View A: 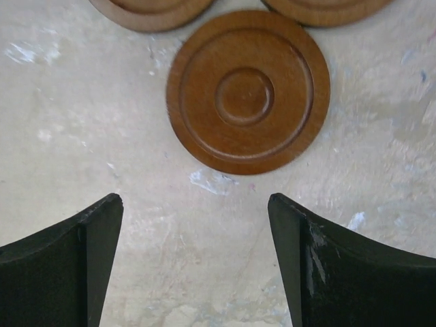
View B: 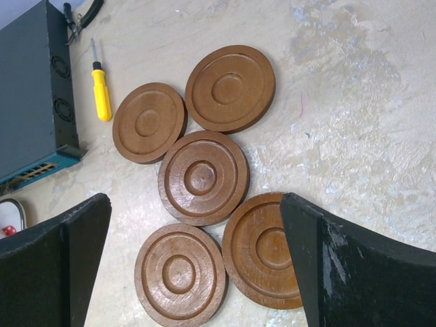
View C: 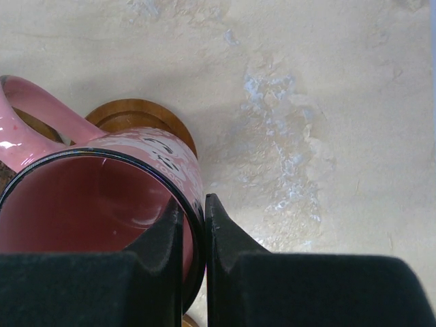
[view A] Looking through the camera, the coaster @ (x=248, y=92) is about twenty-one centimetres away.
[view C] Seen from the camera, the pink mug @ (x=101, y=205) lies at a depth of seventeen centimetres.
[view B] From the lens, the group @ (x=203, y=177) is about thirty-four centimetres away.
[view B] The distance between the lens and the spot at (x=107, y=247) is thirty-seven centimetres.
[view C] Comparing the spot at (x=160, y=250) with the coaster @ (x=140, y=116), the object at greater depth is the coaster @ (x=140, y=116).
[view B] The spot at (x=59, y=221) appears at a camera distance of ten centimetres.
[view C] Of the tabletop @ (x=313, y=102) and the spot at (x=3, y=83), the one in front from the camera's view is the spot at (x=3, y=83).
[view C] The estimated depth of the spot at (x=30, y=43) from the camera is twenty-four centimetres.
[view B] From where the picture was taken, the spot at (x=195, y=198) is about thirty-three centimetres away.
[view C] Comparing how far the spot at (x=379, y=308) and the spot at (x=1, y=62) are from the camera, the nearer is the spot at (x=379, y=308).
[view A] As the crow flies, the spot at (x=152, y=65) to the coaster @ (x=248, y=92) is seven centimetres.
